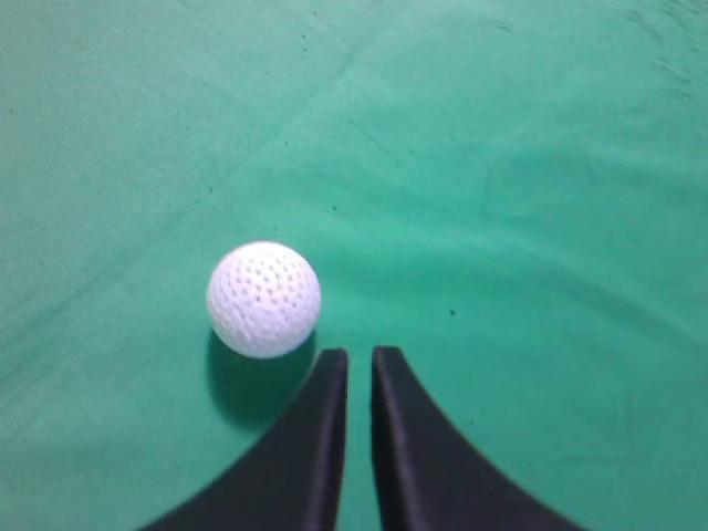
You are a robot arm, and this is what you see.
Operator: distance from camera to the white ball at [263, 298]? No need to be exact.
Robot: About 17 cm from the camera.
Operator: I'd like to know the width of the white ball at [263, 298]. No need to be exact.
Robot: My estimate is 4 cm.
